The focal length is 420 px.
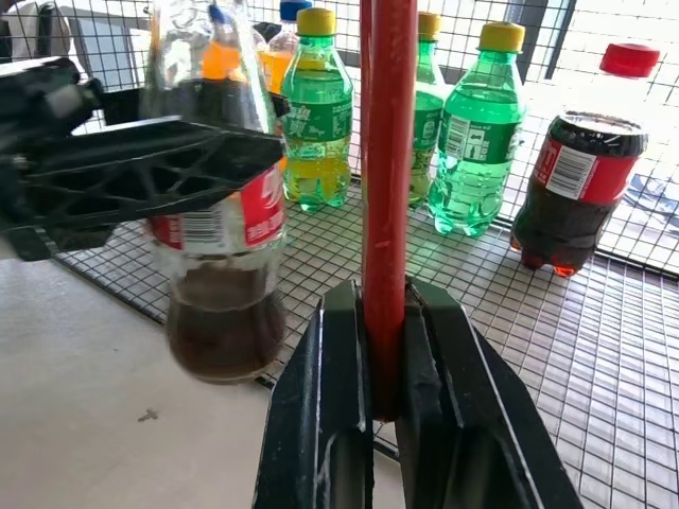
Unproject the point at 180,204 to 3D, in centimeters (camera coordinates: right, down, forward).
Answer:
(-4.9, -1.6, 13.2)

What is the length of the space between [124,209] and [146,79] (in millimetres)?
52

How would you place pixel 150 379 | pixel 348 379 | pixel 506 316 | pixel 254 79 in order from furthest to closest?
pixel 506 316, pixel 150 379, pixel 254 79, pixel 348 379

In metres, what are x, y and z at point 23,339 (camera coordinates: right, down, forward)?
(-0.184, 0.051, 0.246)

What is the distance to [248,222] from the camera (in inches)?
5.96

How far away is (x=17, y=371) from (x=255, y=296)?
15.5 centimetres

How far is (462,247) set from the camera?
0.35 meters

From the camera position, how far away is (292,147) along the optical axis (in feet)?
1.18

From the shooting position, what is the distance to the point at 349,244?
0.35m

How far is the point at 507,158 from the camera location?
12.66 inches

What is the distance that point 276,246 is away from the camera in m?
0.17

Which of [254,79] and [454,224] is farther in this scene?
[454,224]

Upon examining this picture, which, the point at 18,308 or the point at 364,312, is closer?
the point at 364,312

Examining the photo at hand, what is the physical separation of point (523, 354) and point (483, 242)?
0.13 metres

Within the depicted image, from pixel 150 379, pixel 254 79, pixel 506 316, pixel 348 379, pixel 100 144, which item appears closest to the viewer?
pixel 348 379

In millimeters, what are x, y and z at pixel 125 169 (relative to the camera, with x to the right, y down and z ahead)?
(-60, -25, 120)

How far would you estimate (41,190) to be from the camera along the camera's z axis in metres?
0.12

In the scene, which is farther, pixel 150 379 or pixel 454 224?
pixel 454 224

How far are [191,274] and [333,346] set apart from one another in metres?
0.11

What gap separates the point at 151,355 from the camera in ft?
0.79

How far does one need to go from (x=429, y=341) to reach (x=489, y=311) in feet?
0.79

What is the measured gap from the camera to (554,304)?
0.983 feet

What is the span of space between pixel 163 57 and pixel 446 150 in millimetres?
244
